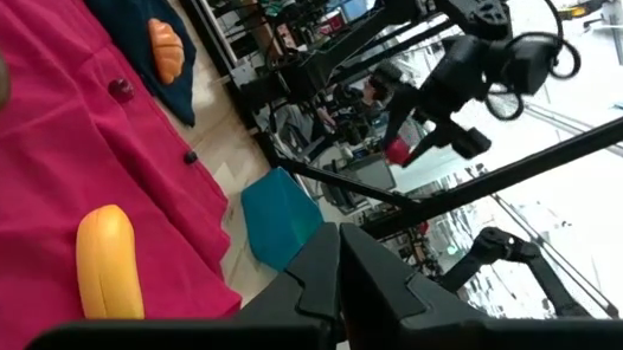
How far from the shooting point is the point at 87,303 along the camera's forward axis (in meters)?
0.222

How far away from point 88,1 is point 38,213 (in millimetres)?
253

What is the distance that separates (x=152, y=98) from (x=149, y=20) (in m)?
0.099

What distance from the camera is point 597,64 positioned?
122.31 inches

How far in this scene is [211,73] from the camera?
0.668m

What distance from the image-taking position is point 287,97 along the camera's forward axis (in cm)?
74.4

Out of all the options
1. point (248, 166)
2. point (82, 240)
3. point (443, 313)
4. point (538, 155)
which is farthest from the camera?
point (538, 155)

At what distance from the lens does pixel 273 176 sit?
54.7 cm

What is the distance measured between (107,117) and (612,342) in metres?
0.348

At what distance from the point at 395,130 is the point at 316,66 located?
24.0 cm

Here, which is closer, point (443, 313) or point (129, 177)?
point (443, 313)

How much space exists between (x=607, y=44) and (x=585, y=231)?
1.853 meters

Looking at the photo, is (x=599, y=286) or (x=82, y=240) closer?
(x=82, y=240)

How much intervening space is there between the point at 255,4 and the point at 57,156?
1.706 m

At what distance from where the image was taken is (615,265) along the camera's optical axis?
3572mm

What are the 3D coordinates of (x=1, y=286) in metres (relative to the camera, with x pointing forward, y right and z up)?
(0.195, -0.160, -0.058)

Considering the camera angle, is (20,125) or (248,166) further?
(248,166)

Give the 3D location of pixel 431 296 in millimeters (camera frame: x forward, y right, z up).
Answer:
(66, 21, -21)

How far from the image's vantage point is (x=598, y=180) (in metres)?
3.503

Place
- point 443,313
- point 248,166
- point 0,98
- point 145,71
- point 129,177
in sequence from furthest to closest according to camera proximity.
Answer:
point 248,166 → point 145,71 → point 129,177 → point 0,98 → point 443,313

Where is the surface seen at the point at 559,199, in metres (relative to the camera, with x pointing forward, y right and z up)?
(4.059, 2.636, -0.257)

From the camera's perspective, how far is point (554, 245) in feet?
13.156

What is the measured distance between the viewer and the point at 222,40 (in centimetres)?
75.5
